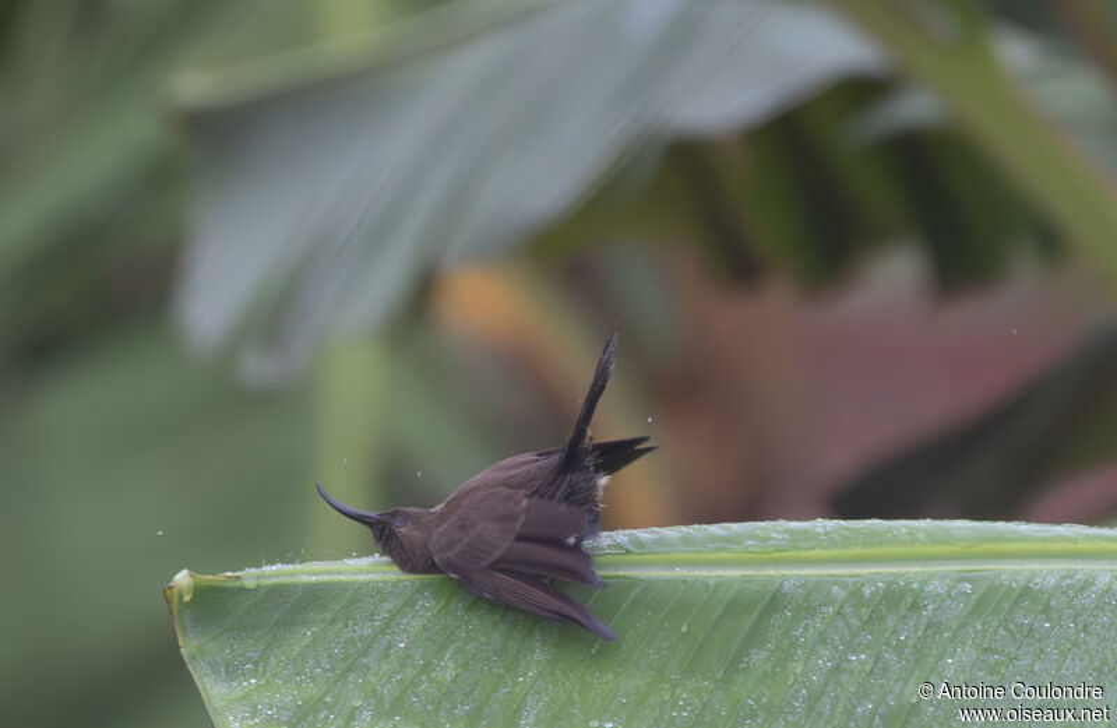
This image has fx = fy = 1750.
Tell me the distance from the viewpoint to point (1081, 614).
48.1 centimeters
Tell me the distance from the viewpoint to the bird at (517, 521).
50.8 centimeters
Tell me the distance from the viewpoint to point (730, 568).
50.2 centimeters
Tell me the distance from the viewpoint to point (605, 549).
51.3 centimeters
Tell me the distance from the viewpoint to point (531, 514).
50.9 centimeters
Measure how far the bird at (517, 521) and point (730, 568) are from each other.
6.3 centimeters
